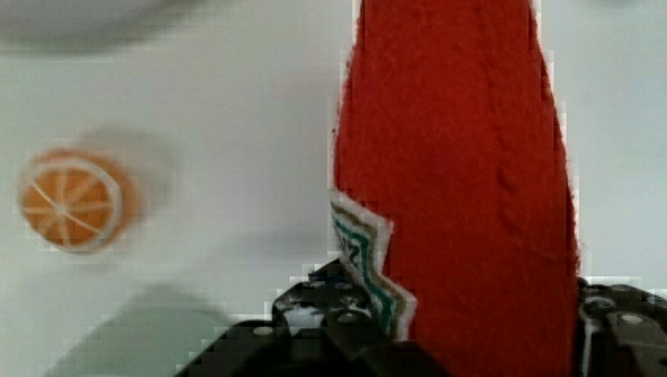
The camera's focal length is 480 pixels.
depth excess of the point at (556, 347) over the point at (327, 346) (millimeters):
33
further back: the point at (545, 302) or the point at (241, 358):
point at (545, 302)
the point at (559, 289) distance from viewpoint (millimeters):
143
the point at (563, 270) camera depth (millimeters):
143
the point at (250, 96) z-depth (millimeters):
263
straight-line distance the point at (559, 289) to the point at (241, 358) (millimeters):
96
